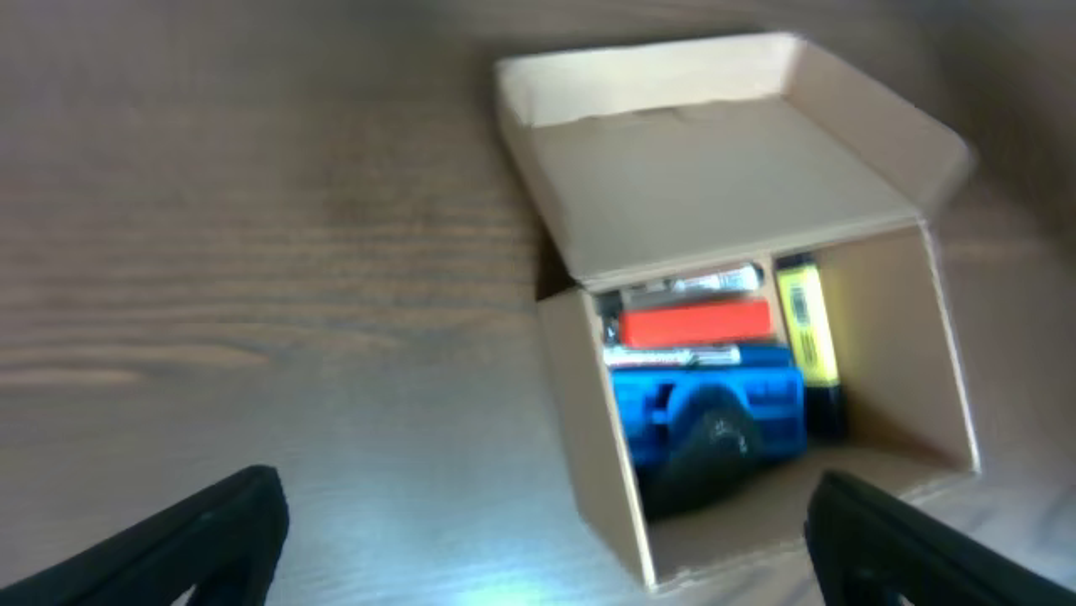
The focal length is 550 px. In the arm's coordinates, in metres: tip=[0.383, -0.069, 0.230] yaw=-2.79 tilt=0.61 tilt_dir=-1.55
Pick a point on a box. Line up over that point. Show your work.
Box: at (718, 150)
Spot straight below the gripper: (452, 405)
Offset right in the image ≈ 0.147 m
Offset up in the image ≈ 0.150 m
Image right, in the arm's axes = (cos(yaw), sin(yaw)) = (cos(-2.79), sin(-2.79)) = (-0.939, -0.344)
Image up, in the arm's axes = (-sin(yaw), cos(yaw)) = (0.344, -0.939)
Move = offset right × image right + offset up × image up = 0.147 × (-0.939, -0.344) + 0.150 × (0.344, -0.939) = (-0.086, -0.191) m
New position = tip + move = (0.383, -0.069) + (-0.086, -0.191) = (0.297, -0.260) m
Length of the move = √((-0.086)² + (-0.191)²) = 0.209 m
Lined up before the move (within 0.02 m)? 0.209 ≥ 0.02, so no
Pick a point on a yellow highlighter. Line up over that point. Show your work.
Yellow highlighter: at (797, 270)
Spot straight below the gripper: (452, 405)
Offset right in the image ≈ 0.221 m
Offset up in the image ≈ 0.087 m
Image right, in the arm's axes = (cos(yaw), sin(yaw)) = (cos(-2.79), sin(-2.79)) = (-0.939, -0.344)
Image up, in the arm's axes = (-sin(yaw), cos(yaw)) = (0.344, -0.939)
Move = offset right × image right + offset up × image up = 0.221 × (-0.939, -0.344) + 0.087 × (0.344, -0.939) = (-0.178, -0.158) m
New position = tip + move = (0.383, -0.069) + (-0.178, -0.158) = (0.205, -0.227) m
Length of the move = √((-0.178)² + (-0.158)²) = 0.238 m
Lined up before the move (within 0.02 m)? 0.238 ≥ 0.02, so no
